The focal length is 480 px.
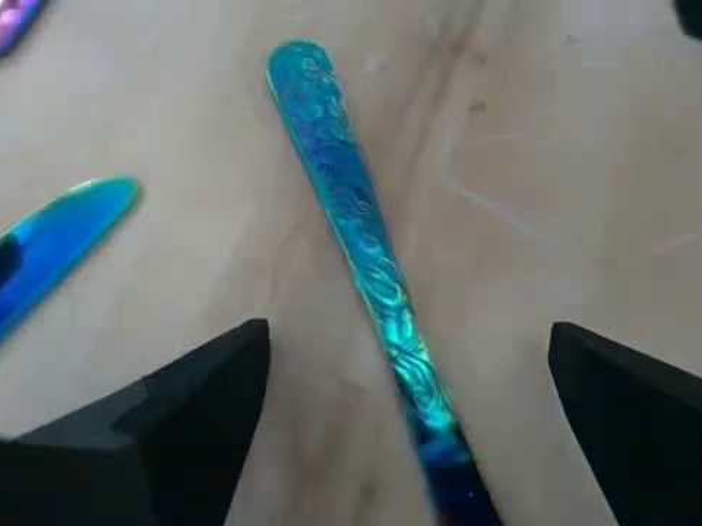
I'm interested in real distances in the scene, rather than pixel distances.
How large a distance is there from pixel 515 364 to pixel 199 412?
2.92 inches

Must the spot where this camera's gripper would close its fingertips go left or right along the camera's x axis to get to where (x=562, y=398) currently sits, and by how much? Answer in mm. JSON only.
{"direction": "right", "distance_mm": 30}

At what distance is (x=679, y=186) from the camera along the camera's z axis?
0.421ft

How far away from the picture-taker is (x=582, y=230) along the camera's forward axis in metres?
0.123

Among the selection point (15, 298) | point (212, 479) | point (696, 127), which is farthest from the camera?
point (696, 127)

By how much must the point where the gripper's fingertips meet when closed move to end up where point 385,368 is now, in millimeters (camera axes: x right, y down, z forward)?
(-7, 7, 2)

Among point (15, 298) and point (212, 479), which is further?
point (15, 298)

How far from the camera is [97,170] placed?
0.415 feet

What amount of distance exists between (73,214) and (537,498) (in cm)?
12.9

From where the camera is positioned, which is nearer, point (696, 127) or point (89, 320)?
point (89, 320)

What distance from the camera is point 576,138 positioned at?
0.435 ft

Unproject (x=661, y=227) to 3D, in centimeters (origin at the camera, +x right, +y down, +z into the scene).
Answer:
(8.4, -1.0, 12.4)

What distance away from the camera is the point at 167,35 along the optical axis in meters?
0.141

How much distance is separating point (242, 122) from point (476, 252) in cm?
7.3

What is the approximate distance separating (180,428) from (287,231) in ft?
0.211

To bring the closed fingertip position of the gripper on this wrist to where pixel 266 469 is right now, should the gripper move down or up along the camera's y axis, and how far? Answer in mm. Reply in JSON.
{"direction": "down", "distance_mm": 27}

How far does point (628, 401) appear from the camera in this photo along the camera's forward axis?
0.255 ft

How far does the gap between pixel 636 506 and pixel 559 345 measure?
0.033m

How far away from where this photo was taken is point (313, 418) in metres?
0.107

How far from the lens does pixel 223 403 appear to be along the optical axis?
0.262ft

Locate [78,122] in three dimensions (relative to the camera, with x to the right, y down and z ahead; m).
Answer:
(-0.074, -0.038, 0.131)

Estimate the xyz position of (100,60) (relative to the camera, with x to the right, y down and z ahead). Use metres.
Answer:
(-0.072, -0.058, 0.138)

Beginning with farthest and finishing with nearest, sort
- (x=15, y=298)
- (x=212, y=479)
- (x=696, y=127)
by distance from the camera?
(x=696, y=127) > (x=15, y=298) > (x=212, y=479)

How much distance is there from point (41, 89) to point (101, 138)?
24 mm

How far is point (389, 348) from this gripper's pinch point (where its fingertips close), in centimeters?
0.6

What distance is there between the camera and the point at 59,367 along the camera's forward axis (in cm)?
11.0

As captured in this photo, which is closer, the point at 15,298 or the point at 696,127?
the point at 15,298
